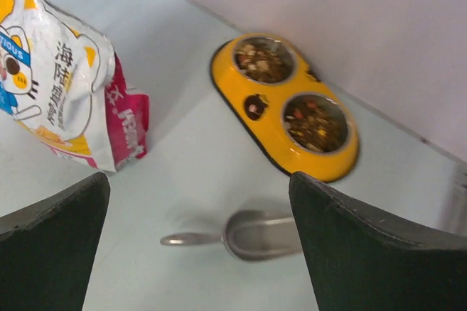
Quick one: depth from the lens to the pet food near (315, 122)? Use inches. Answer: 23 in.
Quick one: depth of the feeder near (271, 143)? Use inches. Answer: 22 in.
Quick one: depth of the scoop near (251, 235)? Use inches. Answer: 19 in.
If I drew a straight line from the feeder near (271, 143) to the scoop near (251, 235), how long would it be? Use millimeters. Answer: 174 mm.
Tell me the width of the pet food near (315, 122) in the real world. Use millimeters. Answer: 126 mm.
